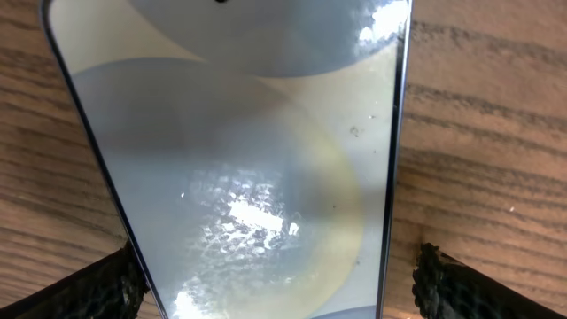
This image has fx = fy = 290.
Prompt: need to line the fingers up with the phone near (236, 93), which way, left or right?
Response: For the phone near (236, 93), it's left.

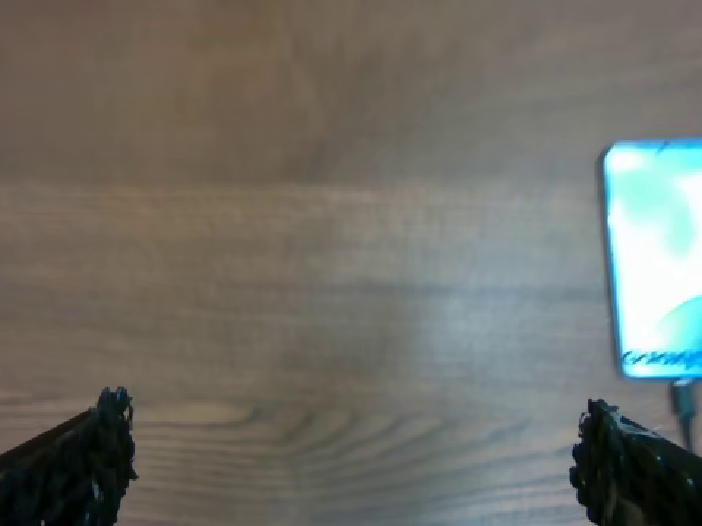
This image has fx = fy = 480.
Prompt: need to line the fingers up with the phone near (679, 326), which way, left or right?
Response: For the phone near (679, 326), it's right.

